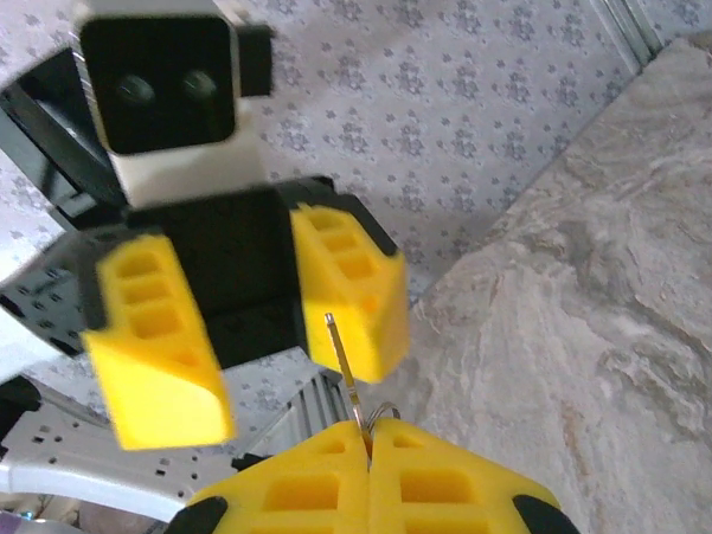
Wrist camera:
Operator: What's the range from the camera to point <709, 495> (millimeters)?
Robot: 295
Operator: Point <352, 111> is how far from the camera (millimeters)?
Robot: 645
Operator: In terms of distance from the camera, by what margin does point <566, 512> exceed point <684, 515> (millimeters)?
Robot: 55
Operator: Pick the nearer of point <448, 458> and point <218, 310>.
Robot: point <448, 458>
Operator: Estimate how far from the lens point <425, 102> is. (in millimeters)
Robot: 662
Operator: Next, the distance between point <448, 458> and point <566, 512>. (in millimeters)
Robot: 353
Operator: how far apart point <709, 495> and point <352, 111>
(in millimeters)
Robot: 558
